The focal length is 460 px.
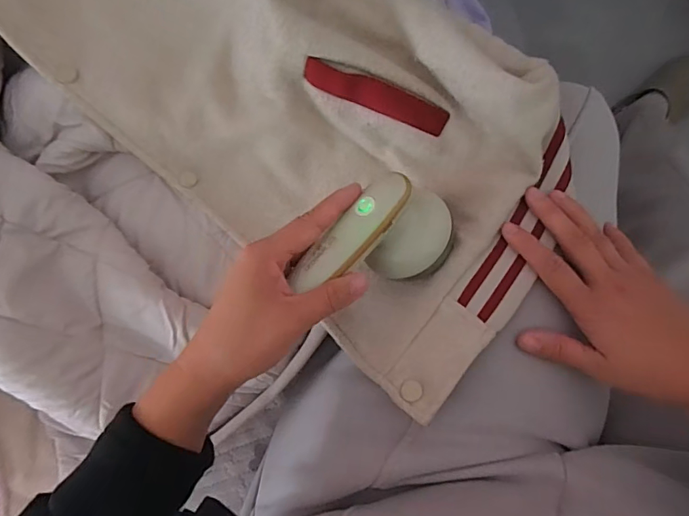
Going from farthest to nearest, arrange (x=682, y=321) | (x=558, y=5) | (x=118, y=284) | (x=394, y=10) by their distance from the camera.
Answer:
(x=558, y=5) → (x=118, y=284) → (x=394, y=10) → (x=682, y=321)

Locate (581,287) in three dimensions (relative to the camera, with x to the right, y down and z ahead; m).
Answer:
(0.169, 0.021, 0.313)

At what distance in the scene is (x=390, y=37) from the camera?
0.369m

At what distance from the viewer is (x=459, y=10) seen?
43.7cm

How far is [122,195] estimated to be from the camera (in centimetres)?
44.0

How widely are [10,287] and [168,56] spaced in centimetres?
23.1

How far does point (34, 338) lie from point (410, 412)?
0.310 metres

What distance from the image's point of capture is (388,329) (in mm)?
339

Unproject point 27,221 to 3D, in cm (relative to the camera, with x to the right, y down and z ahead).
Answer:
(-26.6, -3.2, 40.6)

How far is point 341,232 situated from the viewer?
0.307 meters

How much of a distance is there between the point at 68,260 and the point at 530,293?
0.384 metres

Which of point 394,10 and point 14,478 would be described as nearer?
point 394,10

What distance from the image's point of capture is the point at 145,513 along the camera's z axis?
28.1 cm

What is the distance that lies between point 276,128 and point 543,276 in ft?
0.801

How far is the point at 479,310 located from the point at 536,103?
152 millimetres

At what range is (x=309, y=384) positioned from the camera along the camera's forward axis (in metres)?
0.397

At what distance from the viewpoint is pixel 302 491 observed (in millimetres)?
347

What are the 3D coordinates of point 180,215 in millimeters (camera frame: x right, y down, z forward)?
(-149, -40, 433)

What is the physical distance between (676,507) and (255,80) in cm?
43.9

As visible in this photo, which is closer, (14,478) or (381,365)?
(381,365)

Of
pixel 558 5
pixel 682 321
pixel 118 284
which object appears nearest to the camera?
pixel 682 321

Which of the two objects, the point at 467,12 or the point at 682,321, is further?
the point at 467,12

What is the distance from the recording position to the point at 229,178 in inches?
16.21
